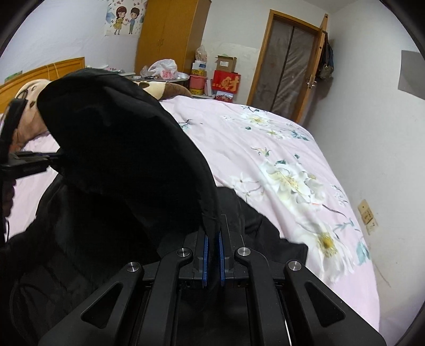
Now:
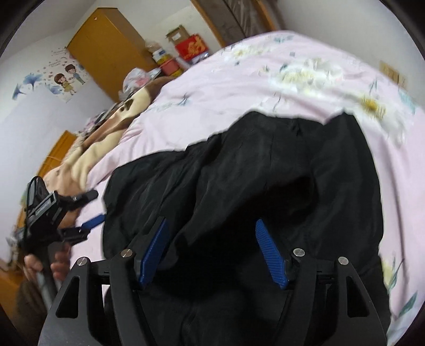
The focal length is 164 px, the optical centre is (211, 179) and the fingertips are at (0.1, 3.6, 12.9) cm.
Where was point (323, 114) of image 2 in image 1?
[283, 226]
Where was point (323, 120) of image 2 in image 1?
[280, 232]
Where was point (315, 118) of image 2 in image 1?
[276, 226]
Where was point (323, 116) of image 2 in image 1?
[282, 228]
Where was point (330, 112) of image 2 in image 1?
[290, 228]
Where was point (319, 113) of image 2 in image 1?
[280, 223]
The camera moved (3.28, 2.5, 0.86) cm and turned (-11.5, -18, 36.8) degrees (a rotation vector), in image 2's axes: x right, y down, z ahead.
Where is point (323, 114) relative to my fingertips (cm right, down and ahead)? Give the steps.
In image 1: (283, 226)
Lens distortion: too large to triangulate
Depth: about 22.2 cm
Right of the camera: about 19.7 cm
Down from the camera: about -11.4 cm
From the fingertips = (right, down, depth) - fingertips = (19.7, -11.4, 22.2) - (0.1, 3.6, 12.9) = (19.6, -15.0, 9.3) cm
Between the fingers? no
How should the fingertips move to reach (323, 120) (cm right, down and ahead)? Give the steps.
In image 1: (280, 232)
Lens distortion: too large to triangulate
Depth: about 22.7 cm
Right of the camera: about 19.7 cm
Down from the camera: about -10.3 cm
From the fingertips = (right, down, depth) - fingertips = (19.7, -10.3, 22.7) - (0.1, 3.6, 12.9) = (19.6, -13.9, 9.8) cm
Between the fingers? no
